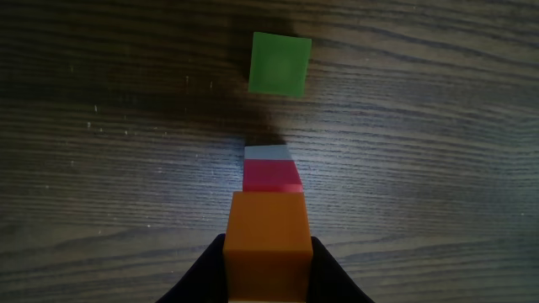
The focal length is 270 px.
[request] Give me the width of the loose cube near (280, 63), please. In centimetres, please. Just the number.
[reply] 2.5
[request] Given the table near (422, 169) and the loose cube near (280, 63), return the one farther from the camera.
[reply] table
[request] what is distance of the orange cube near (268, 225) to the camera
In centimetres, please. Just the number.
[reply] 8.7
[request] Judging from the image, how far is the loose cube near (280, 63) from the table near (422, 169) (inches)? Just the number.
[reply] 4.7
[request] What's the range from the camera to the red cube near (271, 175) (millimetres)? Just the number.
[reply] 118
